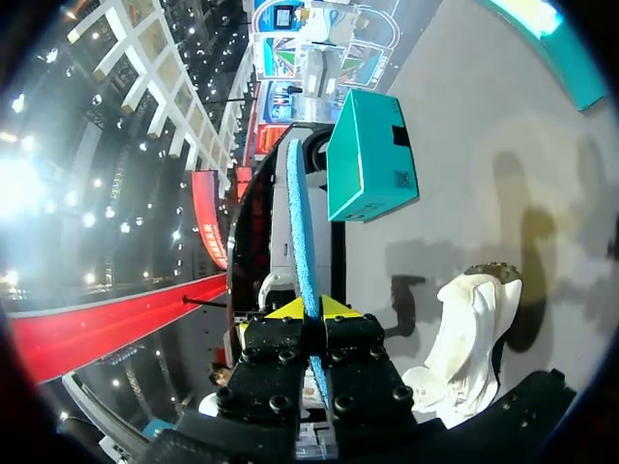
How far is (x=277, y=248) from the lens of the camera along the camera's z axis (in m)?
2.606

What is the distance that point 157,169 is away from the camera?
470.5 cm

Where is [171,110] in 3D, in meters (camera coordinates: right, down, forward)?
(-4.453, -3.512, 4.572)

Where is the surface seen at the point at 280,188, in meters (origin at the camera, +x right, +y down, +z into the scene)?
(-0.442, -0.454, 2.712)

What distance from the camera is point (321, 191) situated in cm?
281.8

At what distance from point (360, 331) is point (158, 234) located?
673.9 centimetres

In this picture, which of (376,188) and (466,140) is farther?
(376,188)

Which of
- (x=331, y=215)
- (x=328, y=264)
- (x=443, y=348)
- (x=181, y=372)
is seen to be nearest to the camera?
(x=443, y=348)

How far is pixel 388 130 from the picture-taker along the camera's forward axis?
1.438 ft

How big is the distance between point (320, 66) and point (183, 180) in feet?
18.665

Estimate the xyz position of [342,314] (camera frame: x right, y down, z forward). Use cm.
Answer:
(1.4, 4.5, 9.3)

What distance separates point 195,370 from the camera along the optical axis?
478.2cm

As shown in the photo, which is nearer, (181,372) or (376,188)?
(376,188)

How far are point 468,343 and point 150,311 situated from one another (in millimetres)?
6640

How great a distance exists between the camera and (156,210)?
4.816m

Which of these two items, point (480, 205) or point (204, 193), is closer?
point (480, 205)

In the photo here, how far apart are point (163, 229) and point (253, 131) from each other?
4.696 m

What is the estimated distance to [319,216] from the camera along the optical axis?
9.149 feet

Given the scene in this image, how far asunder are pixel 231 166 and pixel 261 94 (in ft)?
10.000

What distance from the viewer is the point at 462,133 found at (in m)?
0.264

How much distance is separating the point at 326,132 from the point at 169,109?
533.8 cm

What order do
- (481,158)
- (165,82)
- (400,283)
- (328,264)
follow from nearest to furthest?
(481,158) < (400,283) < (328,264) < (165,82)

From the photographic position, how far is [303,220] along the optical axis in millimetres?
102
